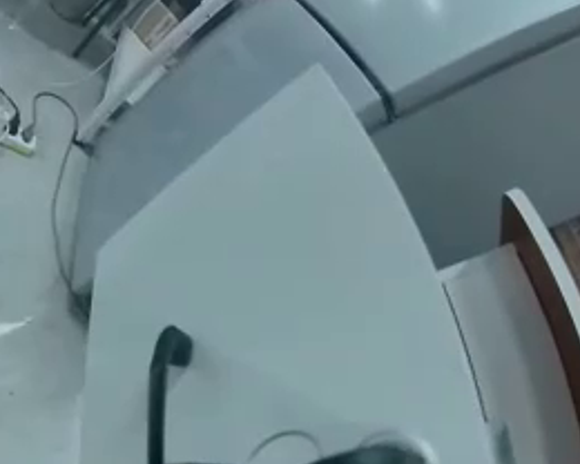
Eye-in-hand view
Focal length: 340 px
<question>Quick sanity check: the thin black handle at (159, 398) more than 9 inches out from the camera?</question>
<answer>no</answer>
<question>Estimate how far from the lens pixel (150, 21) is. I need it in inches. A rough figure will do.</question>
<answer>Its depth is about 49 inches.</answer>
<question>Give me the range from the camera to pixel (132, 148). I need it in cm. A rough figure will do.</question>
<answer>The depth is 74 centimetres.</answer>
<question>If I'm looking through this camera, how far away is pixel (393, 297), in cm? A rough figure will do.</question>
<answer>The depth is 11 centimetres.</answer>
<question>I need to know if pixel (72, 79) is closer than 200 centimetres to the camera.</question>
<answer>yes</answer>
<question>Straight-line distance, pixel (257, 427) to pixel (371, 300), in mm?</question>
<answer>My estimate is 56 millimetres.</answer>
